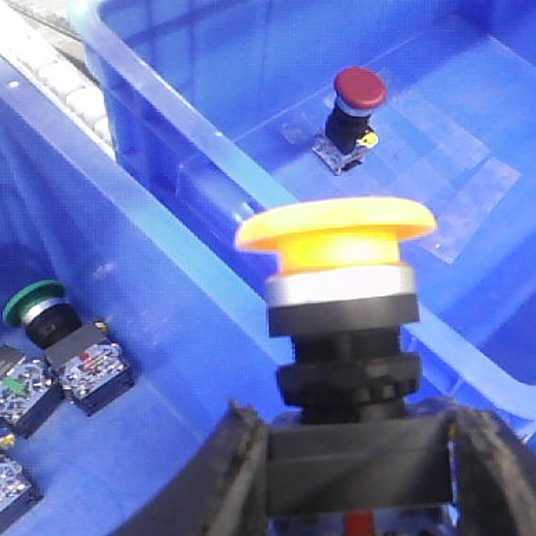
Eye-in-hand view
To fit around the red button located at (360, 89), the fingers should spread 3.9 centimetres.
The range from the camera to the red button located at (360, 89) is 48.8 centimetres.
